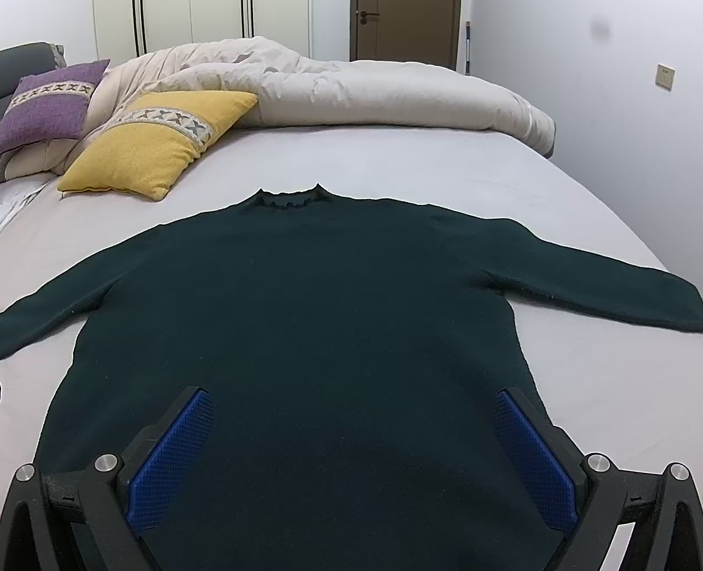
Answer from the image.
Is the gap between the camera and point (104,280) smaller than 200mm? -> No
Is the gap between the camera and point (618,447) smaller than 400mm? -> Yes
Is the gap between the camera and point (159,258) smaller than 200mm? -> No
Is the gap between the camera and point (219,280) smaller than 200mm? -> No
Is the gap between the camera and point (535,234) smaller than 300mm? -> No
